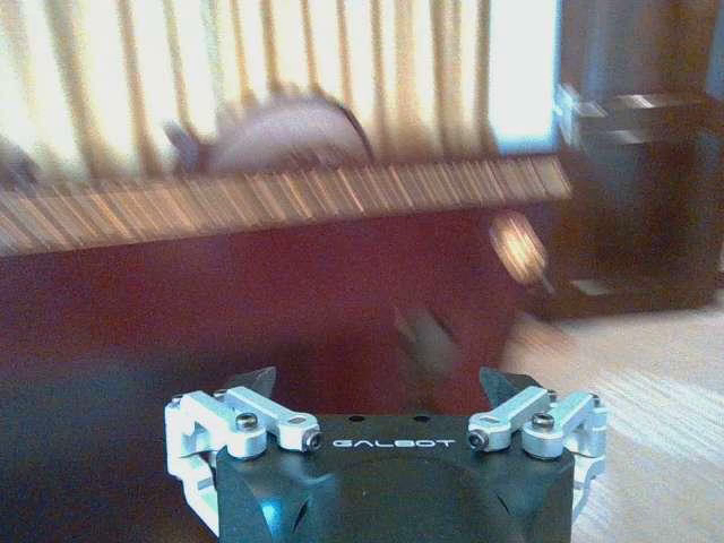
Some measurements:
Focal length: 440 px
The surface at (x=680, y=51) is at a depth of 5 ft.
The surface at (x=675, y=20) lies at roughly 5 ft from the camera.
